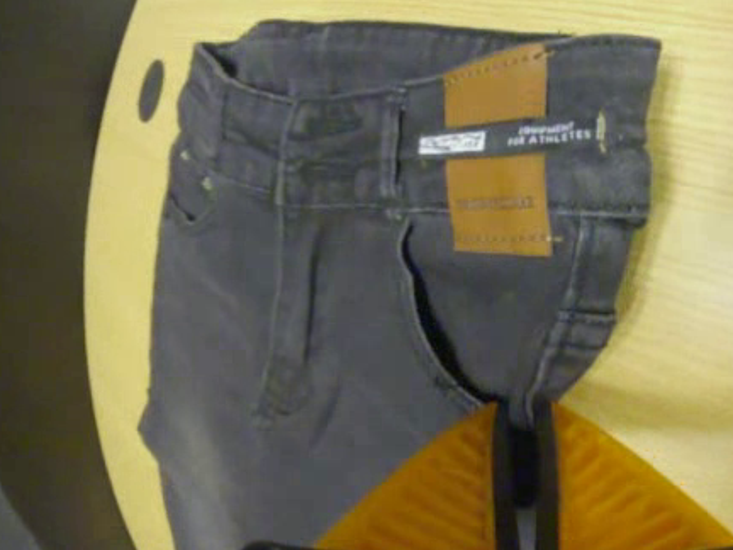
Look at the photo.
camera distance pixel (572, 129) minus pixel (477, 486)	3.4cm
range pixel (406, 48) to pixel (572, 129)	8.2cm
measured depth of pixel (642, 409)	14.5cm
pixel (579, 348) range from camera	15.2cm
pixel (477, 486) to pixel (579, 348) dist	6.6cm
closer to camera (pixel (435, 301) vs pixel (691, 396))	pixel (691, 396)
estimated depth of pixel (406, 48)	18.7cm
